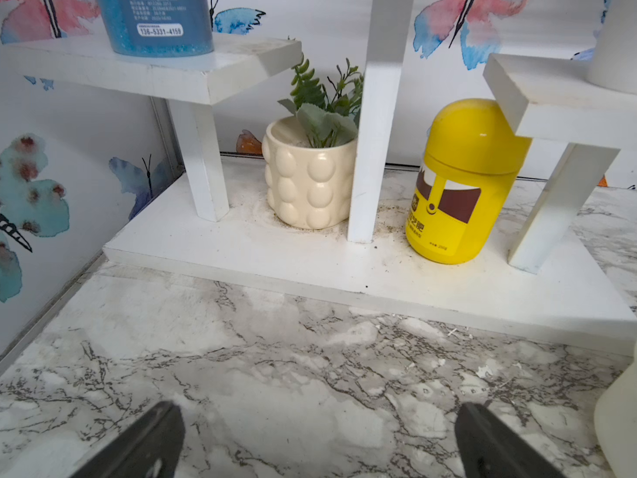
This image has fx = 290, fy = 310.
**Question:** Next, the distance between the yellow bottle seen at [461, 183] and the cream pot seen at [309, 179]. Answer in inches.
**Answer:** Just about 4.8 in.

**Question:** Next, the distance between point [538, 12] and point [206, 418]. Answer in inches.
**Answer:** Just about 21.1 in.

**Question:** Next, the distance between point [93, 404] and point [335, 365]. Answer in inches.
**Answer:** Just about 6.3 in.

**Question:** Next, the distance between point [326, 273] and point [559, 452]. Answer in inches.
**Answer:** Just about 7.4 in.

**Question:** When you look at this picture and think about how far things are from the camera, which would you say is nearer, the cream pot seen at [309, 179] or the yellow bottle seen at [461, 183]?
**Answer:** Going with the yellow bottle.

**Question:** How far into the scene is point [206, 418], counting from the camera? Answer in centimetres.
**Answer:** Close to 18.1 cm.

